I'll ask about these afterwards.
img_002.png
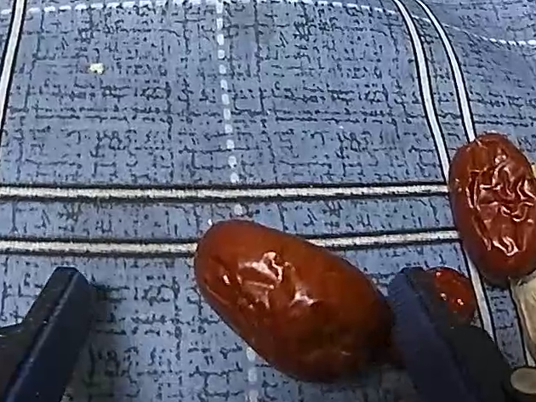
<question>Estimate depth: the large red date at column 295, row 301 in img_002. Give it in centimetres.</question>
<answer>10.4 cm</answer>
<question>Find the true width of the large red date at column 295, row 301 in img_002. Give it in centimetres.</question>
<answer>2.7 cm</answer>
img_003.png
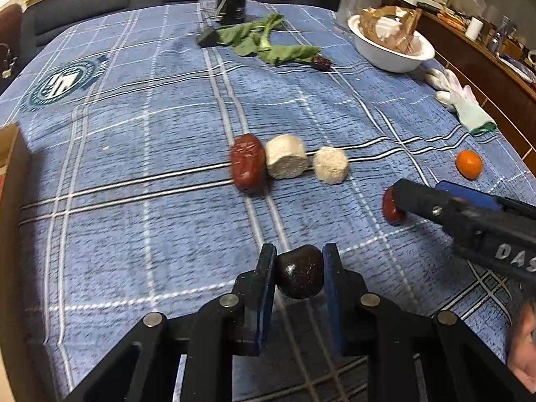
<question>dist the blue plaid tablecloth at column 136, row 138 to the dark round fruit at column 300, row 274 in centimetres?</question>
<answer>17.6 cm</answer>
